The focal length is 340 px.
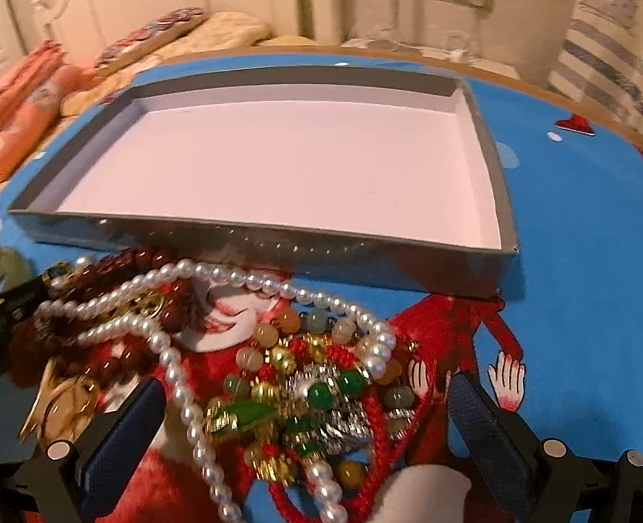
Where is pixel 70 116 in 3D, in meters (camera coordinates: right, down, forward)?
(-0.778, -0.478, 0.768)

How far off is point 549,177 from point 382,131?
120mm

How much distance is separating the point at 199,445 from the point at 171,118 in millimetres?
259

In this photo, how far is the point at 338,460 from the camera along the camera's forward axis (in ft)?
0.317

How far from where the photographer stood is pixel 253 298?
0.138 m

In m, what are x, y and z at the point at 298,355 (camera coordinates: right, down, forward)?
(-0.008, 0.031, 0.110)

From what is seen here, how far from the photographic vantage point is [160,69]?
35.6 cm

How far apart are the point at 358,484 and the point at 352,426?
0.019 metres

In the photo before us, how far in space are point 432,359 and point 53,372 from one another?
163 mm

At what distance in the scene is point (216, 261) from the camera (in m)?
0.147

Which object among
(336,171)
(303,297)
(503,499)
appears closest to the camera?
(503,499)

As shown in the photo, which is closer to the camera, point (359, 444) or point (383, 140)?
point (359, 444)

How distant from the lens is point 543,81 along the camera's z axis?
0.744 metres

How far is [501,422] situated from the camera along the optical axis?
72 mm

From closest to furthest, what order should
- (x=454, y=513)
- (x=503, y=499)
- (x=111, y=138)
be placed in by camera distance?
(x=503, y=499)
(x=454, y=513)
(x=111, y=138)

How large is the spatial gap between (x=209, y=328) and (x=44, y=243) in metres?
0.156

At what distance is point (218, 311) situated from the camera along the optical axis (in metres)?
0.134

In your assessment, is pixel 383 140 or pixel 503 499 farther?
pixel 383 140

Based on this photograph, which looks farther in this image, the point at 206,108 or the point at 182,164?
the point at 206,108

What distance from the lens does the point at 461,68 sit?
12.03 inches

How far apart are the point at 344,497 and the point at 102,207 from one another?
0.211m

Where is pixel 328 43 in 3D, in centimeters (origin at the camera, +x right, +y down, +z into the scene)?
(2.8, -67.1, 88.1)

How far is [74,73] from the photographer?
2.662 ft
